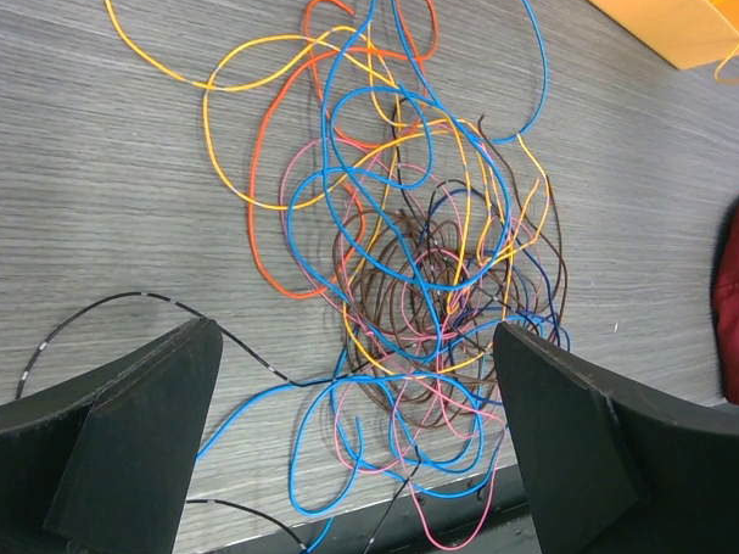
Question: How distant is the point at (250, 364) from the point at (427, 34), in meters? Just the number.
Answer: 0.217

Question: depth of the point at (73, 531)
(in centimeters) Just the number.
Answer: 7.4

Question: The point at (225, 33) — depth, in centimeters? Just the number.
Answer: 22.1

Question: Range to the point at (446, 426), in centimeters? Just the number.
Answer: 30.8

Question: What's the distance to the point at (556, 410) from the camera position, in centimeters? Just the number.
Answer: 10.3

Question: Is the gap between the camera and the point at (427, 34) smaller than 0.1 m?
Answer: no

